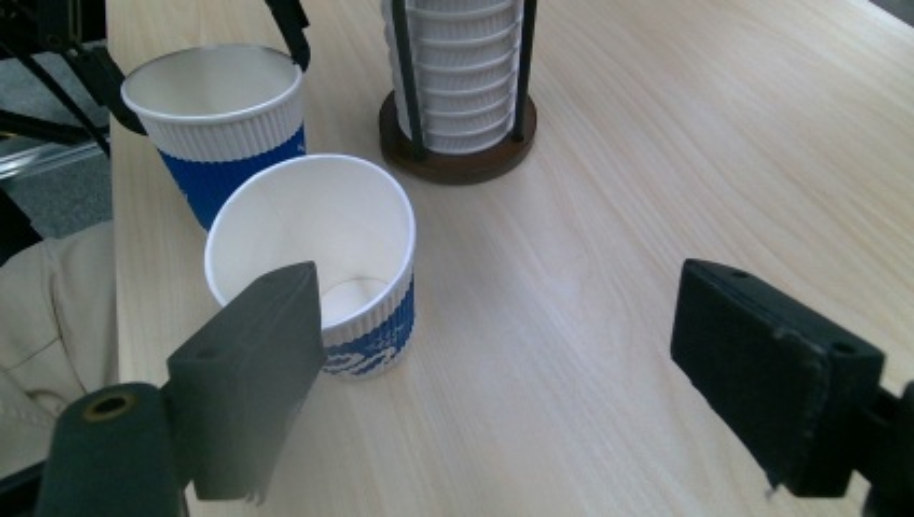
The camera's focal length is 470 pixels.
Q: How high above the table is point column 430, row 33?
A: 95 mm.
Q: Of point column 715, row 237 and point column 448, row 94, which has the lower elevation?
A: Point column 715, row 237.
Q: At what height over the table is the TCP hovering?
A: 133 mm.
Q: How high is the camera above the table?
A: 232 mm.
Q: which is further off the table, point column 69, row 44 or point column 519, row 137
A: Point column 69, row 44.
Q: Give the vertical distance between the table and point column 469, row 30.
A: 97 mm.
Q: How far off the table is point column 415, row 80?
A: 67 mm.
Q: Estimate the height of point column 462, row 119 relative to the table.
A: 43 mm.
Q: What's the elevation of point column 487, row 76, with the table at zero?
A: 68 mm.
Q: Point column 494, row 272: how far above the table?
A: 0 mm.
